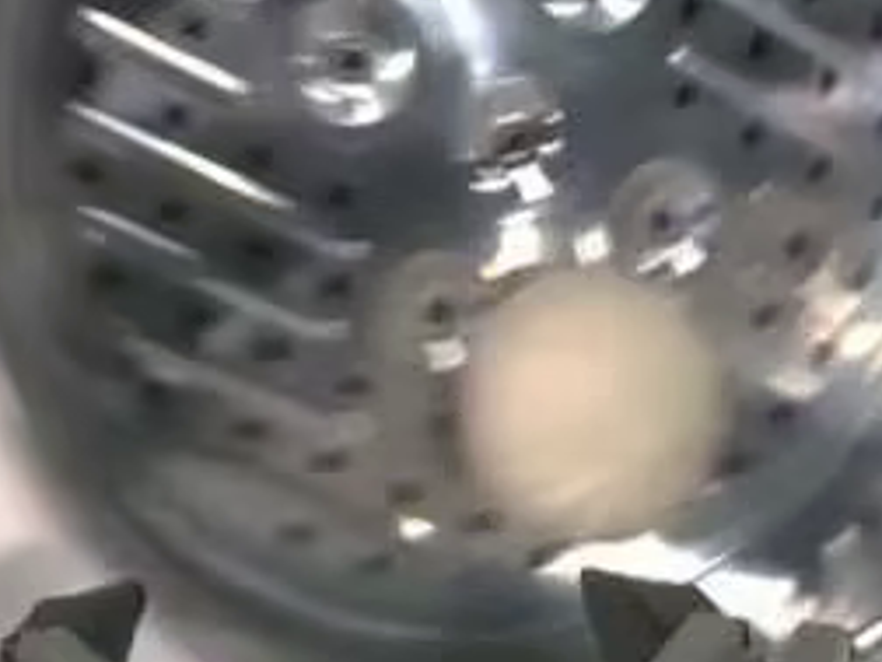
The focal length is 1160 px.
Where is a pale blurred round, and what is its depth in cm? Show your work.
Pixel: (582, 397)
Opposite edges: (582, 269), (602, 535)
Size in pixels = √((602 − 582)² + (535 − 269)²) = 267 px
Real size ≈ 7.1 cm
Depth = focal length × real size / size in pixels = 1160 × 7.1 / 267 = 30.8 cm
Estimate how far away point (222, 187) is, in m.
0.315
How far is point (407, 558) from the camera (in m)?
0.337
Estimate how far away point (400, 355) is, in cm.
33.1
